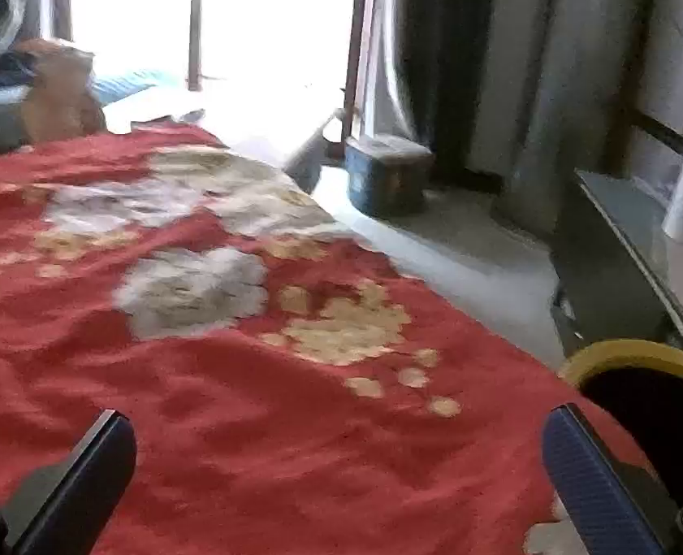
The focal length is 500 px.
1. How far off is the red flowered cloth at <88, 332> from whoever took this picture?
In camera coordinates, the red flowered cloth at <88, 332> has a depth of 295 mm.
2. How far off is the spot at pixel <279, 51> from whoever took this picture?
In camera coordinates, the spot at pixel <279, 51> has a depth of 2248 mm.
3. How far off is the spot at pixel <457, 18> from whoever took this picture?
In camera coordinates, the spot at pixel <457, 18> has a depth of 1736 mm.
4. How far off is the spot at pixel <295, 394> from whoever took this picture?
In camera coordinates, the spot at pixel <295, 394> has a depth of 274 mm.
5. How far off is the spot at pixel <153, 471> from whoever took this picture?
In camera coordinates, the spot at pixel <153, 471> has a depth of 219 mm.
